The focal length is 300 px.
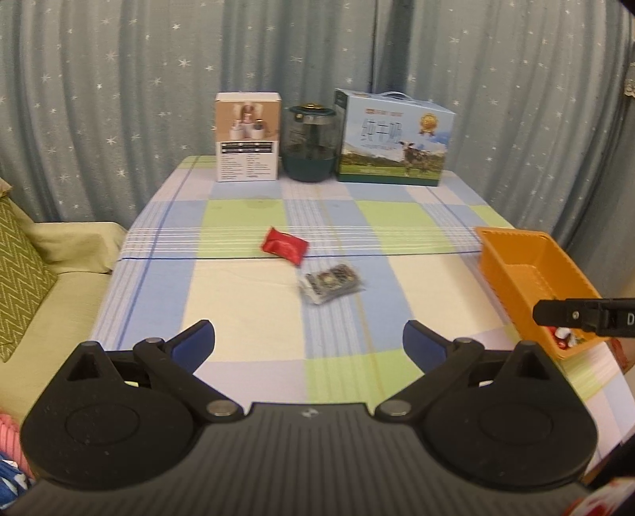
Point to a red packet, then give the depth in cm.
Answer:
(284, 245), 42.8 cm

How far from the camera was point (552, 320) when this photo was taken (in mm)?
158

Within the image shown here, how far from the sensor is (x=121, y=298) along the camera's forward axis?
34.3 centimetres

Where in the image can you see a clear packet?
(331, 281)

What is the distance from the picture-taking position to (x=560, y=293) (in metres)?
0.401

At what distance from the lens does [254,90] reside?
711 millimetres

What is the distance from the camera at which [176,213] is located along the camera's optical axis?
0.509 meters

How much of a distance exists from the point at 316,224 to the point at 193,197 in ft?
0.840

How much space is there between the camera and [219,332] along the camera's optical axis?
12.83 inches

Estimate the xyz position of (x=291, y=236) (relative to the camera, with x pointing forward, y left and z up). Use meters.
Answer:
(0.438, 0.026, 0.022)

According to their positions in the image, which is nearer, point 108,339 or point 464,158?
point 108,339

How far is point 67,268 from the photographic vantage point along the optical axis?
781 mm

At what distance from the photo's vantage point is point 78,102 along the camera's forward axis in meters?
0.625

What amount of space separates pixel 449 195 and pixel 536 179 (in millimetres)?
713

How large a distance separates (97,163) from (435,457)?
1.067 metres

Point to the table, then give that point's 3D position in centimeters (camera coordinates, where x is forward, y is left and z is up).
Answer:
(246,310), at (35.8, 7.8, -7.3)

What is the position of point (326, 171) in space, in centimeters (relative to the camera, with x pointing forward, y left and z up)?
(65.0, -3.9, 17.9)

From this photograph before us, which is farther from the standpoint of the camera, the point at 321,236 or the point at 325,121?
the point at 325,121

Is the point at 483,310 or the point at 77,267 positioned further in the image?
the point at 77,267

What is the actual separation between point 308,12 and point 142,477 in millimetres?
925
